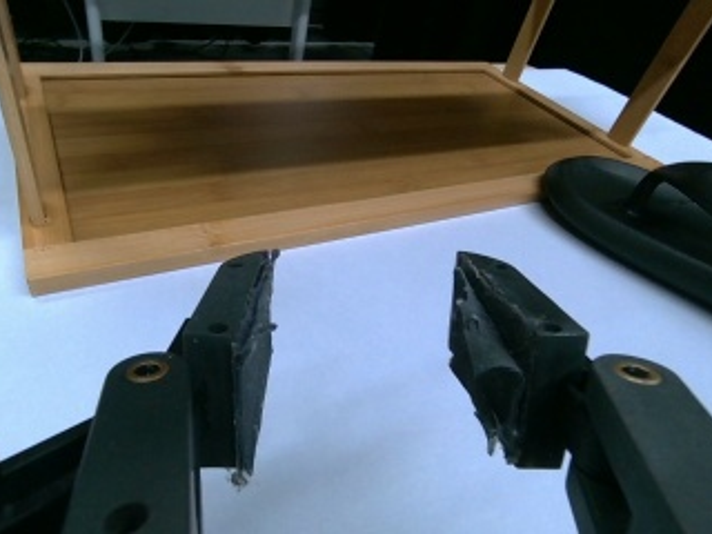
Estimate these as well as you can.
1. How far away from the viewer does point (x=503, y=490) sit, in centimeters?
Close to 17.8 centimeters.
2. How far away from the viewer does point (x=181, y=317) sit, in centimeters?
Close to 20.3 centimeters.
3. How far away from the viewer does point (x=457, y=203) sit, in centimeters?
Close to 30.6 centimeters.
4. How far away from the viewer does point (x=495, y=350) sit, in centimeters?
Close to 8.6 centimeters.
